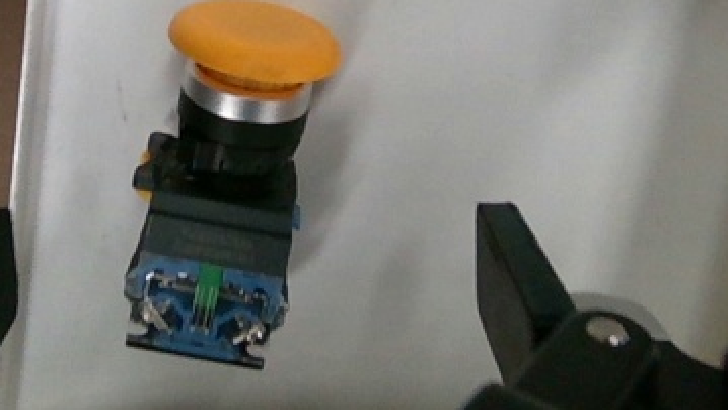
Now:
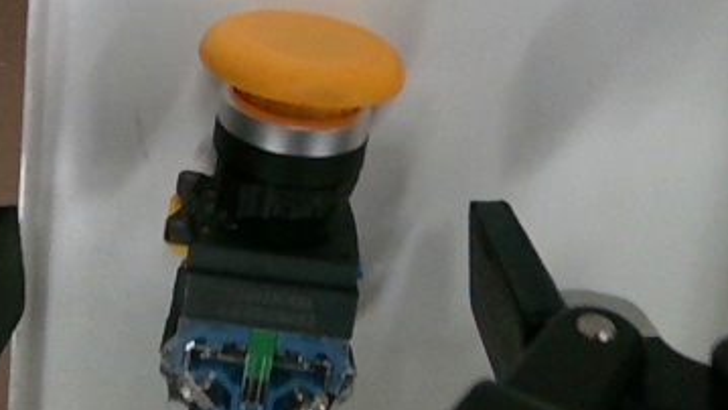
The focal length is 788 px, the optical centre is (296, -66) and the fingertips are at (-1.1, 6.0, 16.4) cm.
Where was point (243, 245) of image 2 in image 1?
[197, 194]
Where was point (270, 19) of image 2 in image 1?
[230, 6]
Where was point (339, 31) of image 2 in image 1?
[289, 19]
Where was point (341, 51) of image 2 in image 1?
[290, 36]
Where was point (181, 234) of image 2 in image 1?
[146, 182]
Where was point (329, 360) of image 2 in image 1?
[265, 294]
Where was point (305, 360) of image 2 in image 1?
[245, 293]
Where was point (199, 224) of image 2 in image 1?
[163, 175]
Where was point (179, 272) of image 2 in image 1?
[146, 216]
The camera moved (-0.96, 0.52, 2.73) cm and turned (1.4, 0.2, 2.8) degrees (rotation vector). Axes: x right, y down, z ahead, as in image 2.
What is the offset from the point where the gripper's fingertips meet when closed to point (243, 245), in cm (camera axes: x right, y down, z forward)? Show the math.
Match in image 1: (197, 194)
Lens distortion: small
With the camera's turn undone = (197, 194) rotated by (-1.4, -0.2, -2.8) degrees = (207, 220)
Parallax in x = 207 - 243 = -36 px
Pixels from centre = 207 - 296 = -89 px
Depth = (focal length × move right - pixels from centre × move ahead) / parallax = (788 × (-0.96) - (-89) × 2.73) / (-36) = (-756.48 - (-242.97)) / (-36) = -513.51 / (-36) = 14.3 cm
Right of the camera = (x - centre x) × depth / focal length = (243 - 296) × 14.3 / 788 = -1.0 cm
Down from the camera = (y - centre y) × depth / focal length = (245 - (-66)) × 14.3 / 788 = 5.6 cm
From the fingertips = (right, down, depth) - fingertips = (-1.0, 5.6, 14.3) - (-1.1, 6.0, 16.4) = (0.1, -0.4, -2.1) cm
Between the fingers? yes
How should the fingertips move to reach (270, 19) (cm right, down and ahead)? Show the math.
Match in image 1: (230, 6)
Lens distortion: small
With the camera's turn undone = (230, 6) rotated by (-1.4, -0.2, -2.8) degrees = (231, 29)
Parallax in x = 231 - 270 = -39 px
Pixels from centre = 231 - 296 = -65 px
Depth = (focal length × move right - pixels from centre × move ahead) / parallax = (788 × (-0.96) - (-65) × 2.73) / (-39) = (-756.48 - (-177.45)) / (-39) = -579.03 / (-39) = 14.8 cm
Right of the camera = (x - centre x) × depth / focal length = (270 - 296) × 14.8 / 788 = -0.5 cm
Down from the camera = (y - centre y) × depth / focal length = (19 - (-66)) × 14.8 / 788 = 1.6 cm
From the fingertips = (right, down, depth) - fingertips = (-0.5, 1.6, 14.8) - (-1.1, 6.0, 16.4) = (0.6, -4.4, -1.6) cm
Between the fingers? no
